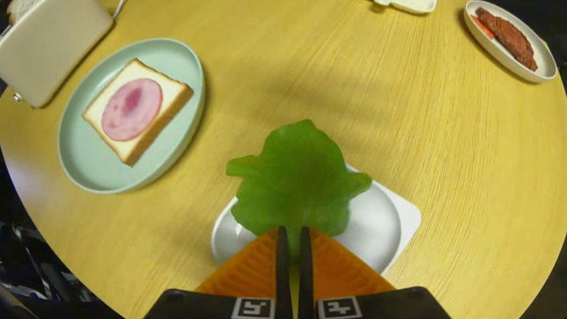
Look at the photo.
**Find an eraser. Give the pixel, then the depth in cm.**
I can't see the eraser here.

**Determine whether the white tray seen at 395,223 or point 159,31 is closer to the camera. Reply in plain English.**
I'd say the white tray seen at 395,223.

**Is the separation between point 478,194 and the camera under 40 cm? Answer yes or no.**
Yes

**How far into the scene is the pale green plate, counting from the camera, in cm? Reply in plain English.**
23.0 cm from the camera.

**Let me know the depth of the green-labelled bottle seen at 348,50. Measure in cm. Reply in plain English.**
I can't spot any green-labelled bottle.

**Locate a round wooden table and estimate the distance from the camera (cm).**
337,69, 26.1 cm

